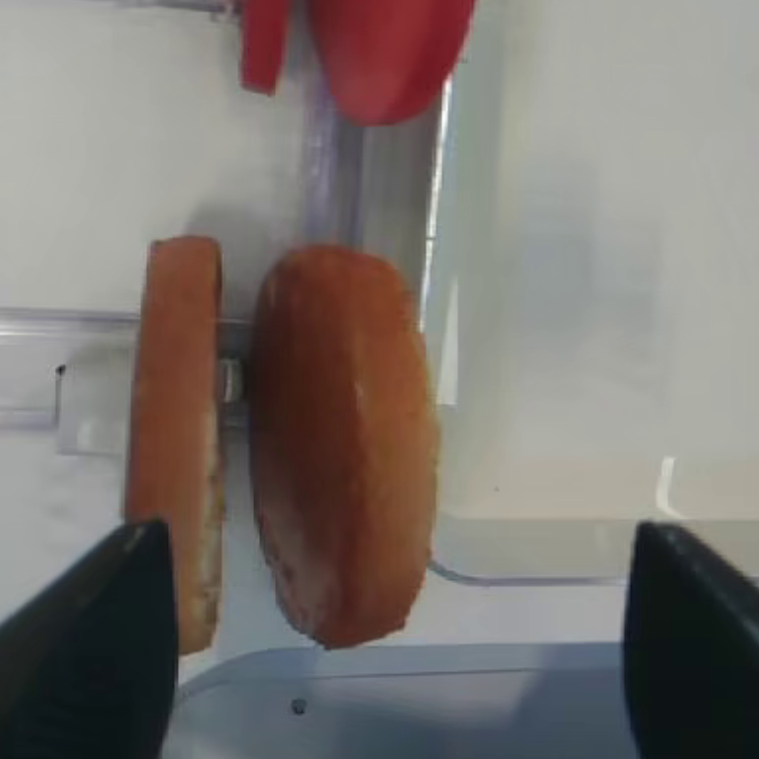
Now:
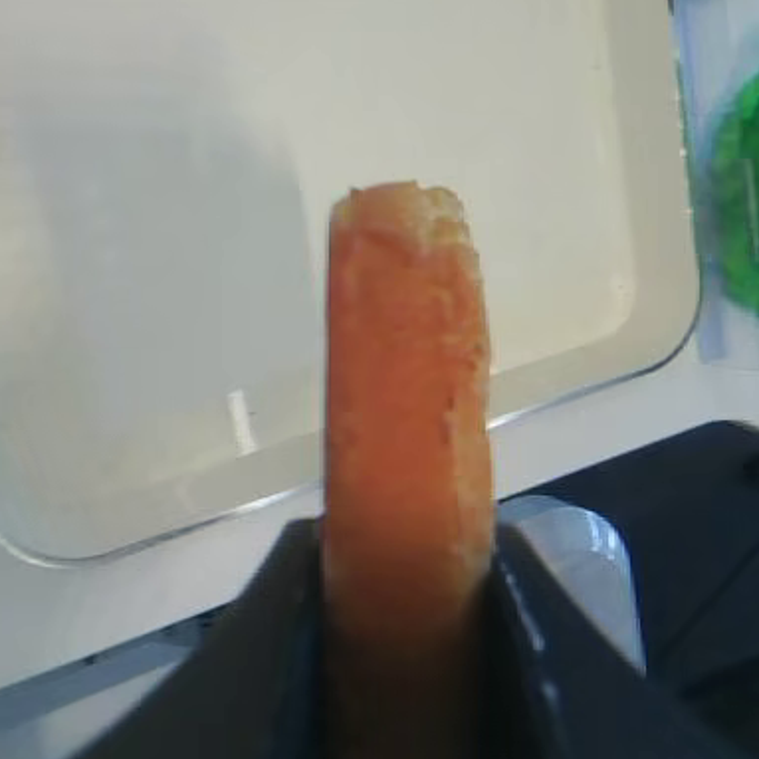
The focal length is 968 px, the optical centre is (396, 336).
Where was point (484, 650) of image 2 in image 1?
on the gripper
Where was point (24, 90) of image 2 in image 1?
[550, 131]
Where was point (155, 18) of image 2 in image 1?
[689, 91]
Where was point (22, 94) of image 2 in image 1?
[547, 134]
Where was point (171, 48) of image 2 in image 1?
[692, 123]
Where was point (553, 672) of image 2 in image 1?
on the gripper
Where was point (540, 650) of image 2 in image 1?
on the gripper
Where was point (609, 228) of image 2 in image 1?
out of view
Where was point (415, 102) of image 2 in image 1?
out of view
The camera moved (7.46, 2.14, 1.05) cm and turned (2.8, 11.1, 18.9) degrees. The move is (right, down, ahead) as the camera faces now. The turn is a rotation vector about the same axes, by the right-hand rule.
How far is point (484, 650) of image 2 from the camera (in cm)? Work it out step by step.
Same point in image 1: it moves with the camera, so can't triangulate
Depth by eye: about 10.1 cm
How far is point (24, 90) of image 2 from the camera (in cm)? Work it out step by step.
Same point in image 1: (550, 131)
Lens distortion: small
Without the rotation = (550, 131) rotated by (-2.8, -11.1, -18.9) degrees = (298, 173)
Shift in x = 298 - 24 = 274 px
Pixels from centre = 298 - 396 = -98 px
Depth = (focal length * move right - pixels from centre * move ahead) / shift = (968 * 7.46 - (-98) * 1.05) / 274 = (7221.28 - (-102.9)) / 274 = 7324.18 / 274 = 26.7 cm
